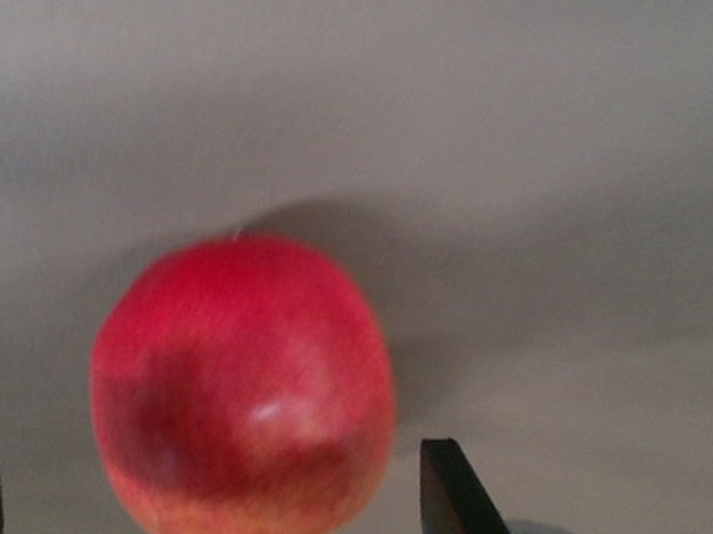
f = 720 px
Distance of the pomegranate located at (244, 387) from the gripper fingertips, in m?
About 0.019 m from the pomegranate located at (244, 387).
